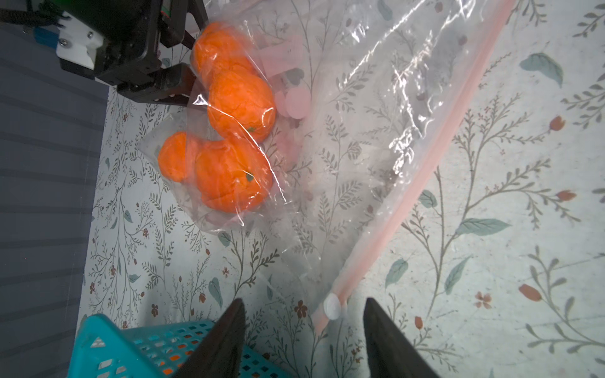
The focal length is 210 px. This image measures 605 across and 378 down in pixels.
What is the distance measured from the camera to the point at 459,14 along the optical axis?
0.170 m

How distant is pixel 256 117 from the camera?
0.611 ft

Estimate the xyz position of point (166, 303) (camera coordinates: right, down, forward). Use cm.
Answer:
(-18.6, 14.8, 29.0)

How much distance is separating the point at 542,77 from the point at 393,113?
0.094 metres

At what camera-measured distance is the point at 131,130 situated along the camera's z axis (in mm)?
384

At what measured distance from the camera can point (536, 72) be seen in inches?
5.72

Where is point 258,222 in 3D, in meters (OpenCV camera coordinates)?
(-0.049, 0.036, 0.236)

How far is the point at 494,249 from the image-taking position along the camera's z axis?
145 mm

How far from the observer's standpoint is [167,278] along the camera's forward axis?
295 millimetres

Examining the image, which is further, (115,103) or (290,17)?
(115,103)

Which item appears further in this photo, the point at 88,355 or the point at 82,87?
the point at 82,87

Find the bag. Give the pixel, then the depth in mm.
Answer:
(377,114), 190 mm

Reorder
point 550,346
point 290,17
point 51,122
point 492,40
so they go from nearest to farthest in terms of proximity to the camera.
point 550,346 < point 492,40 < point 290,17 < point 51,122

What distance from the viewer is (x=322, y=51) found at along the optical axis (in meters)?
0.223

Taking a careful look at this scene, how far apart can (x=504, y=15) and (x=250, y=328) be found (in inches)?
13.29

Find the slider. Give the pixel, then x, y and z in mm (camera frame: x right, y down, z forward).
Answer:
[332, 306], at (27, 98, 190)

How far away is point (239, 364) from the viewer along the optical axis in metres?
0.088

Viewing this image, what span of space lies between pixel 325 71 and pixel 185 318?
0.323m
